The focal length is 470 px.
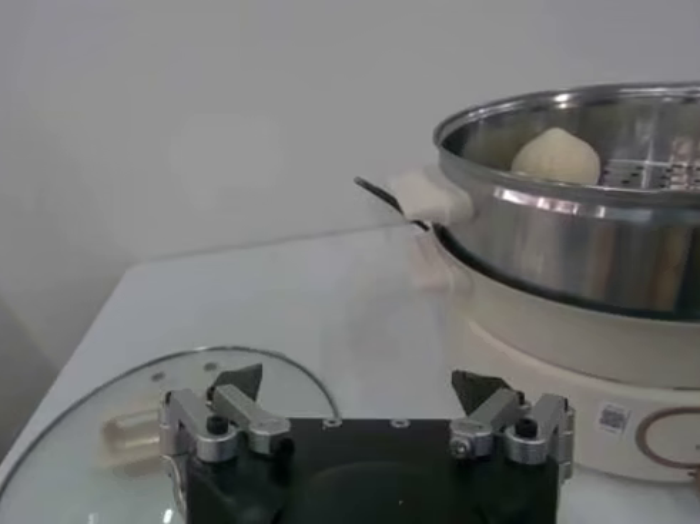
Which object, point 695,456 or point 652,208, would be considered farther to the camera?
point 695,456

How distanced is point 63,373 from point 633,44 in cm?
83.2

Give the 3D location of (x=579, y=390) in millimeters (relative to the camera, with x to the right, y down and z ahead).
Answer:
(150, 84, 309)

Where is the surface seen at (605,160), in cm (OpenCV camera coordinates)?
(24.8, -9.9, 46.3)

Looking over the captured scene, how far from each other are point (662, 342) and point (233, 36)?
0.57 m

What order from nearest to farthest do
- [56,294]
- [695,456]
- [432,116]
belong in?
[695,456] → [432,116] → [56,294]

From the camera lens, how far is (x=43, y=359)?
0.79 metres

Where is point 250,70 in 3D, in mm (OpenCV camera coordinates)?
(-133, -254, 618)

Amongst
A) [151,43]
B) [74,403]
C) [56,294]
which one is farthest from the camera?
[56,294]

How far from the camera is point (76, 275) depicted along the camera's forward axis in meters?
0.73

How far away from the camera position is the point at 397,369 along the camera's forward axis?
18.32 inches

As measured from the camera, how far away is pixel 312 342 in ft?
1.69

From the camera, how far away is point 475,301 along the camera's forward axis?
1.144 ft

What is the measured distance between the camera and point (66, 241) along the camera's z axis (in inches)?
27.43

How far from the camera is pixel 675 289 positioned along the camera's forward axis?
0.25 metres

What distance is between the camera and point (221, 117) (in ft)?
2.11

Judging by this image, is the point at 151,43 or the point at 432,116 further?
the point at 432,116

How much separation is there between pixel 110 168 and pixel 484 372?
22.61 inches

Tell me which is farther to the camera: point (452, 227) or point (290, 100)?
point (290, 100)

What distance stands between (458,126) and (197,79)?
38.0cm

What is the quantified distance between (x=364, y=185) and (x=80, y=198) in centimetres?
42.0

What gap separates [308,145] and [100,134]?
0.29 metres

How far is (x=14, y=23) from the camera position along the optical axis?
0.56 meters
